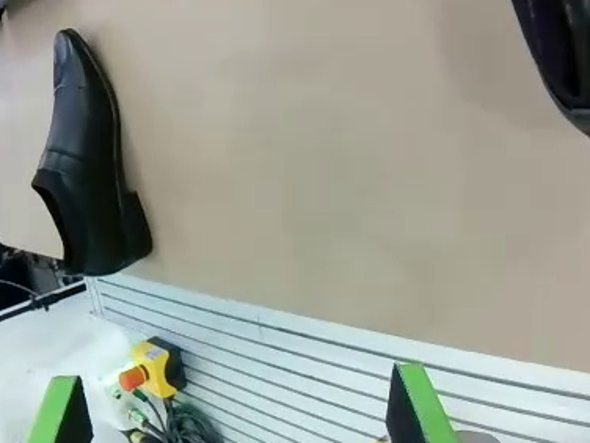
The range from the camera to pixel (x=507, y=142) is 12.6 inches.
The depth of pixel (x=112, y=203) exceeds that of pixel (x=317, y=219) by 5.5 inches.
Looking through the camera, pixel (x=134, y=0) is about 20.2 inches away.
